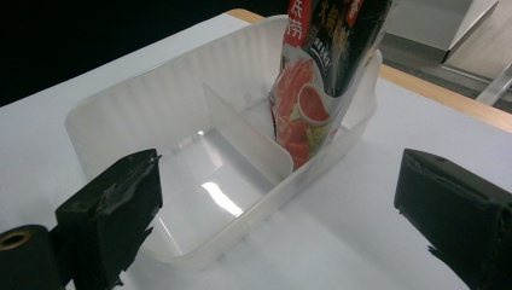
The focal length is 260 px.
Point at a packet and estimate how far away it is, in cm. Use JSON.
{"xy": [335, 32], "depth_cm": 16.8}
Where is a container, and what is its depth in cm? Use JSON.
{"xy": [188, 110], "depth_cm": 27.2}
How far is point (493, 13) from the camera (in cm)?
170.6
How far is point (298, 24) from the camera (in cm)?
23.1
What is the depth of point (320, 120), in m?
0.171
